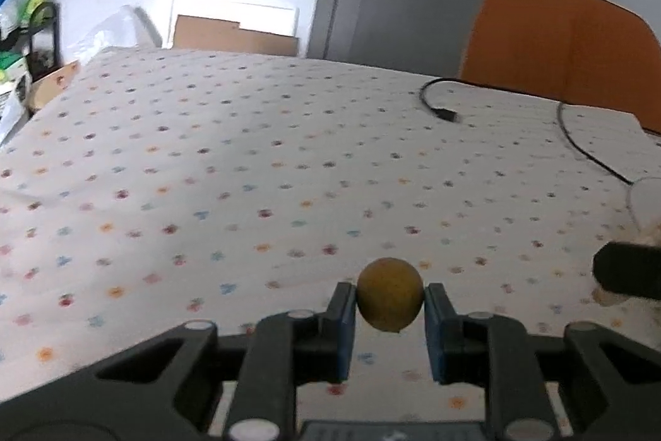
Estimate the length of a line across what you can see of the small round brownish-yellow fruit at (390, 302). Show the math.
True size ~ 2.4 cm
Endpoints: (390, 258), (390, 332)
Size in pixels = 332 - 258 = 74 px
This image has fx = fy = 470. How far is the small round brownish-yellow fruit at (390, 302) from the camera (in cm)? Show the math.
Distance from the camera = focal length * true size / size in pixels = 470 * 2.4 / 74 = 15.2 cm
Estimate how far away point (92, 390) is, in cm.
6.0
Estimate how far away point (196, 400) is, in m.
0.07
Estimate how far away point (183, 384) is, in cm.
6.9
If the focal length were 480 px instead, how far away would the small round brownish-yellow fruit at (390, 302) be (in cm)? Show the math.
Distance from the camera = focal length * true size / size in pixels = 480 * 2.4 / 74 = 15.6 cm
